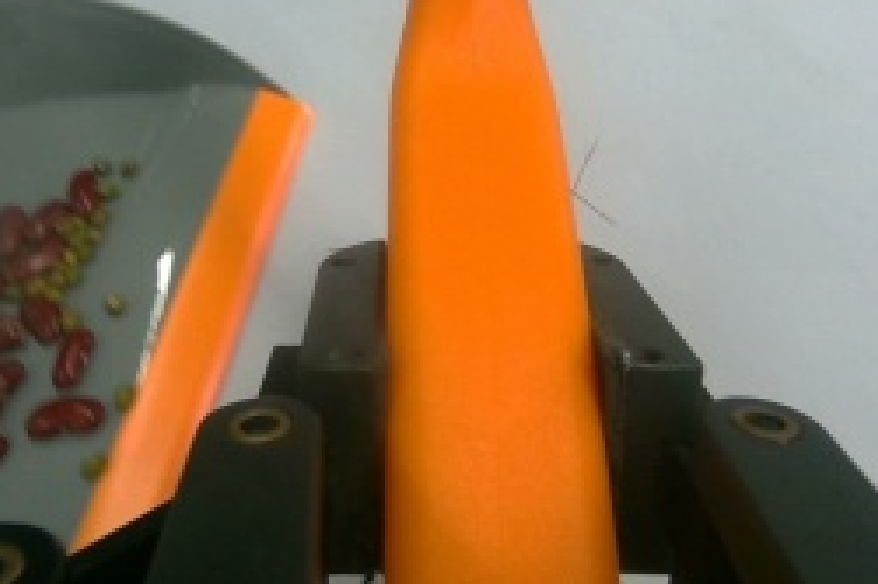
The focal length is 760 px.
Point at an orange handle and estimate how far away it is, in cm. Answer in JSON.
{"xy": [498, 543], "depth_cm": 7.2}
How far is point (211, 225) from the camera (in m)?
0.203
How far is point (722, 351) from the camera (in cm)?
18.7
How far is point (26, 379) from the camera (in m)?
0.181
